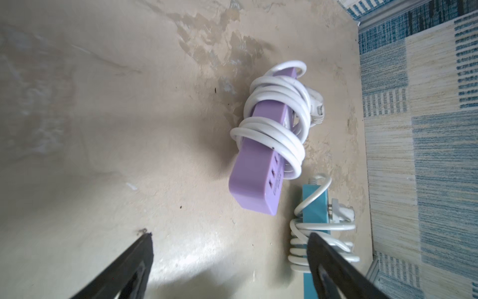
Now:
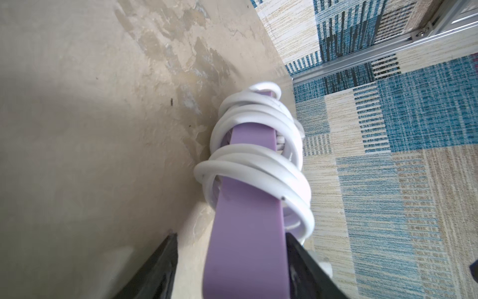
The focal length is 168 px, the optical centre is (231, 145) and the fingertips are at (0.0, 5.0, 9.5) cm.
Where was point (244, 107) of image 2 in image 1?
[263, 88]
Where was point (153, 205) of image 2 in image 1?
[208, 152]
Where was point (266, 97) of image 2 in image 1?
[281, 78]
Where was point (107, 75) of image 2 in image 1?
[180, 84]
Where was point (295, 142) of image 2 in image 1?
[302, 113]
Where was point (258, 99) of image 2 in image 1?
[274, 81]
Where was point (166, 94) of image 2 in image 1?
[212, 86]
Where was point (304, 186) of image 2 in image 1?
[294, 143]
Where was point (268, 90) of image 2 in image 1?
[290, 67]
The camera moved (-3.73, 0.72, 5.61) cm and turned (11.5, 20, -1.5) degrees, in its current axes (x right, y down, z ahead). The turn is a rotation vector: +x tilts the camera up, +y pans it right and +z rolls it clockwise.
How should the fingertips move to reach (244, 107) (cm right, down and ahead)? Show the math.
Match in image 1: (263, 88)
Lens distortion: small
Without the rotation = (263, 88) rotated by (-11.5, -20, 1.5) degrees = (204, 124)
Disparity in x = 204 - 244 = -40 px
Pixels from centre = 204 - 231 = -27 px
Depth = (focal length × move right - pixels from centre × move ahead) / disparity = (168 × (-3.73) - (-27) × 5.61) / (-40) = (-626.64 - (-151.47)) / (-40) = -475.17 / (-40) = 11.9 cm
Right of the camera ≈ 0.9 cm
Down from the camera ≈ -2.5 cm
From the fingertips = (right, down, depth) - fingertips = (0.9, -2.5, 11.9) - (0.0, 5.0, 9.5) = (0.9, -7.5, 2.4) cm
Would closing now pinch that exact spot? no
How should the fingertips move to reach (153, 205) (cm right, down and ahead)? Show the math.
Match in image 1: (208, 152)
Lens distortion: small, but non-square pixels can throw off triangulation
Depth ≈ 9.4 cm
Right of the camera ≈ -4.4 cm
Down from the camera ≈ 3.2 cm
From the fingertips = (right, down, depth) - fingertips = (-4.4, 3.2, 9.4) - (0.0, 5.0, 9.5) = (-4.4, -1.8, -0.1) cm
Would closing now pinch that exact spot? maybe
